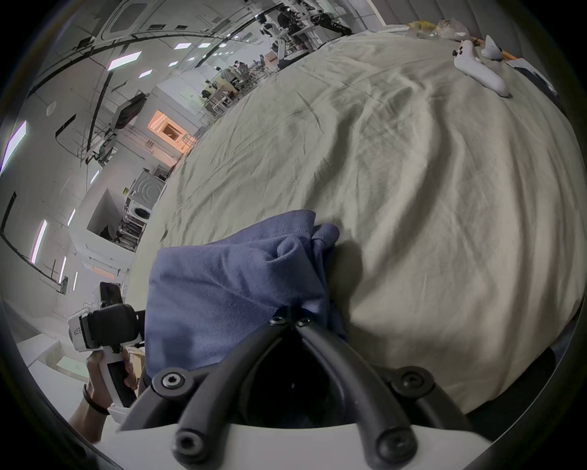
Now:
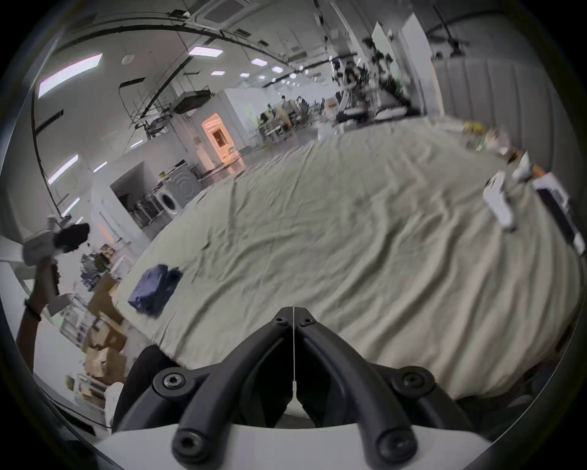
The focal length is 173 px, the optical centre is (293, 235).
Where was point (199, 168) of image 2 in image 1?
[162, 169]
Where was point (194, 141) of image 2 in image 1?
[147, 146]
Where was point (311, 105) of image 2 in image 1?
[251, 65]
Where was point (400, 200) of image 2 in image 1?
[349, 90]
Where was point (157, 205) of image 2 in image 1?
[136, 222]
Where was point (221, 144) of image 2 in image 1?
[175, 137]
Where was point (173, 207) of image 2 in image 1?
[149, 216]
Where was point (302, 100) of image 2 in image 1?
[240, 64]
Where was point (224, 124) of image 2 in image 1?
[170, 117]
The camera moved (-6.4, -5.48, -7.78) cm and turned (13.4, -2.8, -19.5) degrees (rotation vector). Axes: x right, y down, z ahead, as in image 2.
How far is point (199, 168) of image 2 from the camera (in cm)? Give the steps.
Match in image 1: (162, 169)
Lens distortion: too large to triangulate
Depth by eye: about 661.1 cm
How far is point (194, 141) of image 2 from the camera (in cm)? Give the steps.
Match in image 1: (147, 146)
Lens distortion: too large to triangulate
Depth by eye: about 608.8 cm
